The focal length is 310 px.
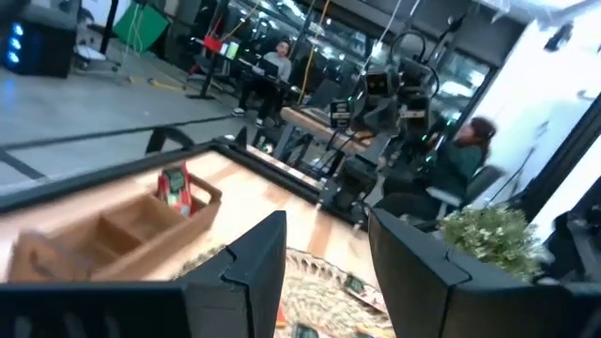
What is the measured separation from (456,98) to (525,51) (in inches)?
36.98

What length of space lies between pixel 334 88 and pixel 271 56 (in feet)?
3.22

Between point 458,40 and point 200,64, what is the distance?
3.83 metres

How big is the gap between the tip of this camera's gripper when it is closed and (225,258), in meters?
0.05

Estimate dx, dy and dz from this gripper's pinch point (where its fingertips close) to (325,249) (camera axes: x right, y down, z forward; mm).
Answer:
(35, 131, 485)

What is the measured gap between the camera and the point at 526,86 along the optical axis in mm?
3865

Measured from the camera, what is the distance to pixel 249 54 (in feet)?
14.03

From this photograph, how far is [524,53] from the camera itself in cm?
386.0

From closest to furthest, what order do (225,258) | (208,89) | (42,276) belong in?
(225,258) → (42,276) → (208,89)

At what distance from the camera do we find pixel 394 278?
0.274ft

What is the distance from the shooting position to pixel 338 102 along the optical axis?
0.60m

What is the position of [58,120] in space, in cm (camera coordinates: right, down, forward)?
(-190.0, -40.7, 234.9)

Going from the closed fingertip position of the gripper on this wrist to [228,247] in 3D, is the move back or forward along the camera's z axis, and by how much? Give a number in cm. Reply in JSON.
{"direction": "back", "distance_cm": 3.3}

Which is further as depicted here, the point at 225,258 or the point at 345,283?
the point at 345,283

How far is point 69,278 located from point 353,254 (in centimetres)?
49.0

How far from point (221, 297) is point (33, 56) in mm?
3834

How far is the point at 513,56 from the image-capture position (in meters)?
3.91

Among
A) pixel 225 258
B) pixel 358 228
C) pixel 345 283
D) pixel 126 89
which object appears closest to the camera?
pixel 225 258

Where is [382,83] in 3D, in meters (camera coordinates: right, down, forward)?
(0.146, -0.162, 0.550)

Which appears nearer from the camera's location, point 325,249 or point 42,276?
point 42,276

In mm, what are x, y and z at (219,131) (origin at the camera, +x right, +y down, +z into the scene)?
(-1045, -515, 3841)

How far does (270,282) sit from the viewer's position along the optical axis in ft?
0.26

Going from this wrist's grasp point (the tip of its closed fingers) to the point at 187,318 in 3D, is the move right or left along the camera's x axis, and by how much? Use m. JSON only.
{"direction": "left", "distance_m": 0.024}

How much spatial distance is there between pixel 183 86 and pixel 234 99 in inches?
32.43

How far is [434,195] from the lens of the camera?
2.23m

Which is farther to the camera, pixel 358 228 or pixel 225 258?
pixel 358 228

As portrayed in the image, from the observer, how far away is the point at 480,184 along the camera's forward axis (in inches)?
84.16
